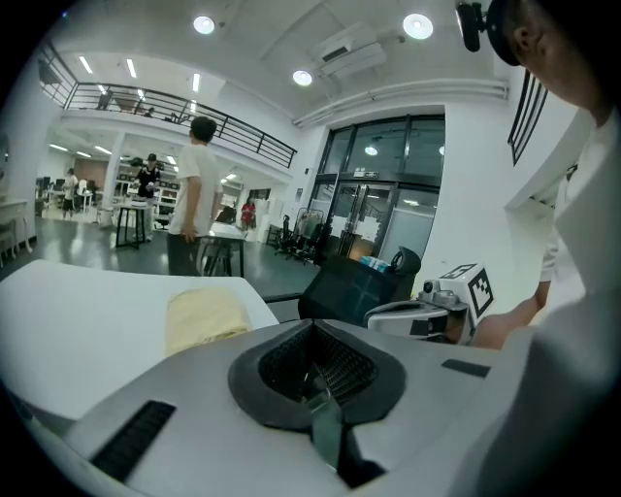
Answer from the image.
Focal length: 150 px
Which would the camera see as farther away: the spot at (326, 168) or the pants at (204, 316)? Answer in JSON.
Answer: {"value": "spot at (326, 168)"}
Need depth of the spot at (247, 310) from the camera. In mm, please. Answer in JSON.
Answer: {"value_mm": 507}
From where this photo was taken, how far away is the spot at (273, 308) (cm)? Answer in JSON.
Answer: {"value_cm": 177.8}
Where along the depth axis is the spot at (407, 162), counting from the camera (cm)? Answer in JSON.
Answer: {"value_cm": 276.4}
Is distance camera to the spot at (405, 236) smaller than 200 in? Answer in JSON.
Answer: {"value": true}
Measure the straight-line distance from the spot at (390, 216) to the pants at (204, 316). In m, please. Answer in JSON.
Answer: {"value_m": 3.423}
